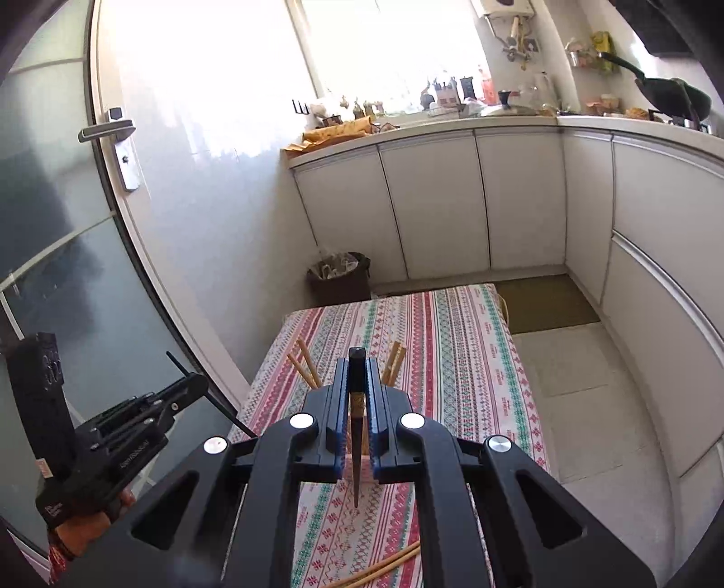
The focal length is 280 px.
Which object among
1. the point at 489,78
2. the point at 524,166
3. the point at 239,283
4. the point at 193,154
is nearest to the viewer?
the point at 193,154

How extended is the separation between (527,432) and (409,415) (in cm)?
41.1

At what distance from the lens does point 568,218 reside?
93.8 centimetres

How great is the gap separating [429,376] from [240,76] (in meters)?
1.224

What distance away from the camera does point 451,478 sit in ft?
0.185

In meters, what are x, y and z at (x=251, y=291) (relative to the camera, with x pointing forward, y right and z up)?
(0.851, -0.338, 0.026)

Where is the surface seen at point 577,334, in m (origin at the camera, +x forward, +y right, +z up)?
(0.817, 0.843, -0.134)

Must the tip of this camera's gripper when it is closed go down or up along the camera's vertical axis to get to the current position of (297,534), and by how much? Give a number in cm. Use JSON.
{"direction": "down", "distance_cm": 32.2}

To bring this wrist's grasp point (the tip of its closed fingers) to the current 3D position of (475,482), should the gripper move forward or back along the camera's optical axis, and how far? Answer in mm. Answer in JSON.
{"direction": "back", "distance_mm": 66}

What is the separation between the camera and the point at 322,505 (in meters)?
0.345

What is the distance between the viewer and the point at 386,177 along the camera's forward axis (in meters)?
1.080

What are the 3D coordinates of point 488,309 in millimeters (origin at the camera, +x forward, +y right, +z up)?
(633, 324, -25)

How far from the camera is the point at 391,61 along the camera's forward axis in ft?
4.112

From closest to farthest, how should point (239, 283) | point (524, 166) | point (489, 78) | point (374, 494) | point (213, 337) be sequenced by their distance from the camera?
1. point (374, 494)
2. point (213, 337)
3. point (239, 283)
4. point (524, 166)
5. point (489, 78)

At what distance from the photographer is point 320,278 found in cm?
112.0

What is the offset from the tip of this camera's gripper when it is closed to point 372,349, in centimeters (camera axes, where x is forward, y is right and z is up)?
(51.0, 3.5, -8.0)

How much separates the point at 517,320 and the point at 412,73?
60.12 inches

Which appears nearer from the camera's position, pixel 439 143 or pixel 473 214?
pixel 439 143

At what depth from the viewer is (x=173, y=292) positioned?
1.451ft

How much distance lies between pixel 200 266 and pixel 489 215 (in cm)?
109.9

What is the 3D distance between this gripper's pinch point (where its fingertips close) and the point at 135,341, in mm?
452

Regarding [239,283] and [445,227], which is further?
[445,227]

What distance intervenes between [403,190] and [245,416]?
100.5cm

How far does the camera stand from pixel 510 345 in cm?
52.1

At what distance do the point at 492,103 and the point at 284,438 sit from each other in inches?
70.16

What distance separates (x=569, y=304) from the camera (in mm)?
951

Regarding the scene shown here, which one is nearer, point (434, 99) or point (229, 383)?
point (229, 383)
